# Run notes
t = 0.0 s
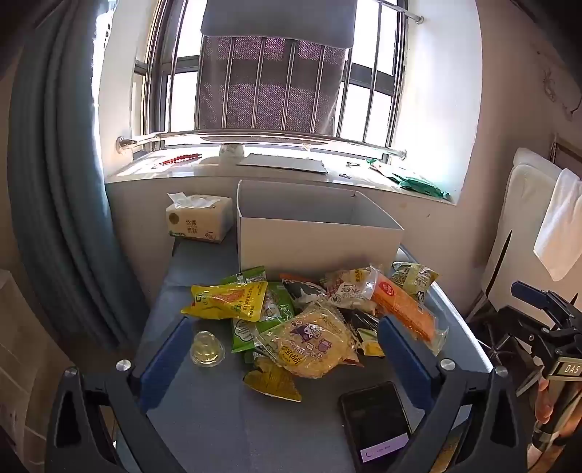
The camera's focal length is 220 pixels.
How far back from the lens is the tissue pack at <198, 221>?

Roughly 0.443 m.

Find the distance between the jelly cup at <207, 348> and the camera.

Roughly 0.249 m.

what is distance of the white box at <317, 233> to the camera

Roughly 0.345 m.

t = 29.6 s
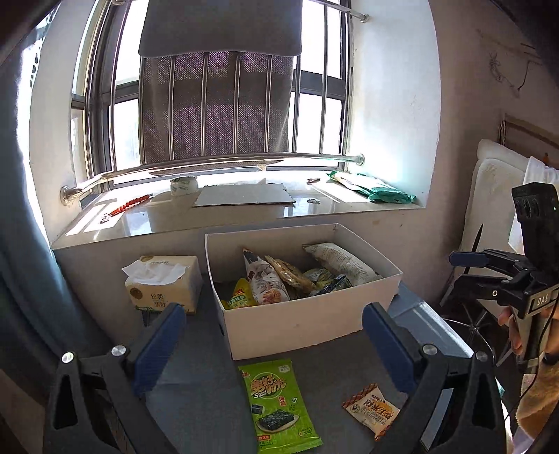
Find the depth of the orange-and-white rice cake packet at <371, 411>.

Roughly 0.199 m.

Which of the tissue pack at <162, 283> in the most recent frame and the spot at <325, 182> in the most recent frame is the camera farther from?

The spot at <325, 182> in the most recent frame.

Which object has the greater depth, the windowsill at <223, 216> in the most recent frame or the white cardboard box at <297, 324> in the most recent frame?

The windowsill.

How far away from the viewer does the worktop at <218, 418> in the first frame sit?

Roughly 0.186 m.

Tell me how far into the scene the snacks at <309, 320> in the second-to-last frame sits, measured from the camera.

Roughly 0.247 m.

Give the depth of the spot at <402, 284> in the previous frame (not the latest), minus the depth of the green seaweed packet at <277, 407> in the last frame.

0.149 m.

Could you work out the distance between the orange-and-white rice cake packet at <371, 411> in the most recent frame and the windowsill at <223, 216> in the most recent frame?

Roughly 0.473 m.

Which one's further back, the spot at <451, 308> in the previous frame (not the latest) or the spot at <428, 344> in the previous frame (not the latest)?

The spot at <451, 308> in the previous frame (not the latest).

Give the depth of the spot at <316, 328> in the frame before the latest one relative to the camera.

Roughly 0.235 m.

